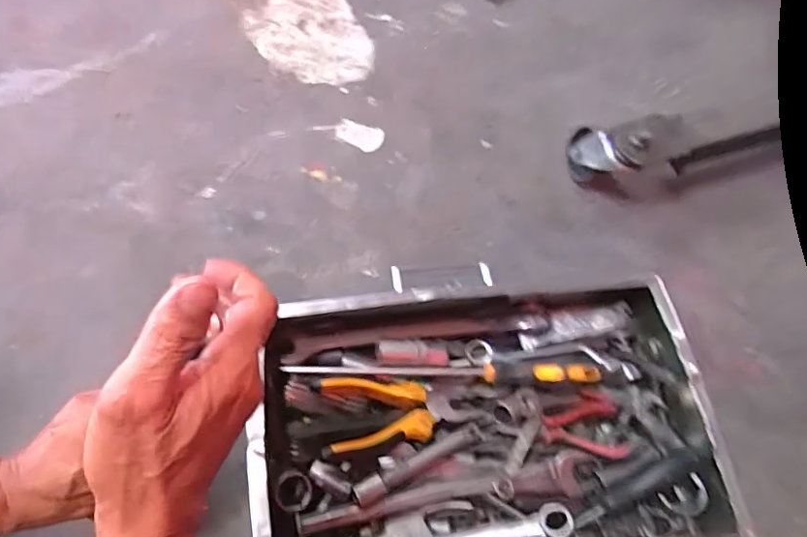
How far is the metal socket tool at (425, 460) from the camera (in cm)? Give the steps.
Edges: (354, 498), (480, 429)
Physical size across the line of sight ~ 12.5 cm
Size in pixels = sqrt((480 - 354)**2 + (498 - 429)**2) = 144 px
Focal length ~ 550 px
Depth = focal length * physical size / size in pixels = 550 * 12.5 / 144 = 47.7 cm
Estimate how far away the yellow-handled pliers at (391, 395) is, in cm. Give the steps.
Edges: (320, 393), (426, 393)
Physical size across the line of sight ~ 9.5 cm
Size in pixels = 426 - 320 = 106 px
Depth = focal length * physical size / size in pixels = 550 * 9.5 / 106 = 49.3 cm
